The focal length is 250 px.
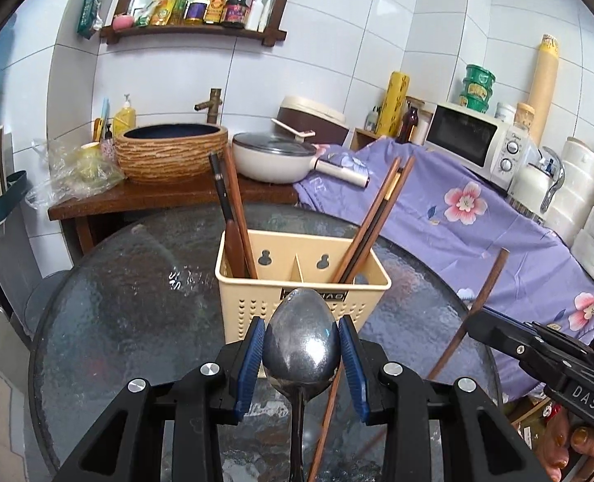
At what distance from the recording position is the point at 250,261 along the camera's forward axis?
225 mm

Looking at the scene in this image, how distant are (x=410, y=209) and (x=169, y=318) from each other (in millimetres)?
757

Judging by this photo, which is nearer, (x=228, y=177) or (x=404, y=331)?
(x=228, y=177)

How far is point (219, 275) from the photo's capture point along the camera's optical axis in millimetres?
173

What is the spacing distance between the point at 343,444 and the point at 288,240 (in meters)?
0.230

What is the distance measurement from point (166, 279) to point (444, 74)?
53.32 inches

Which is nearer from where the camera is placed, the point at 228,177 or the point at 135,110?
the point at 228,177

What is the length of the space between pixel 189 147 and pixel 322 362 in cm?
66.8

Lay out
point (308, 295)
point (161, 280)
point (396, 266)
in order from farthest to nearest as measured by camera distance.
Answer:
point (396, 266) → point (161, 280) → point (308, 295)

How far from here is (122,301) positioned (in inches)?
11.96

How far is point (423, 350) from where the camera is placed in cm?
33.4

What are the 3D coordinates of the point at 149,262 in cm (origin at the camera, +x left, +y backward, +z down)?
(26.0, -38.7, 3.4)

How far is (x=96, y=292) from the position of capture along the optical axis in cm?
30.0

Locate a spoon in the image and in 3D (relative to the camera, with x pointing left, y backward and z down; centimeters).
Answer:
[301,350], at (-0.2, -10.1, 4.7)

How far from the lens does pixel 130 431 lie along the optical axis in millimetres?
42

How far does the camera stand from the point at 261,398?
0.239 metres

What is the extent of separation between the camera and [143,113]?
2.627 ft

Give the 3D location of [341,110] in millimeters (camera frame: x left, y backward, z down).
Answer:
(-220, -1152, -668)
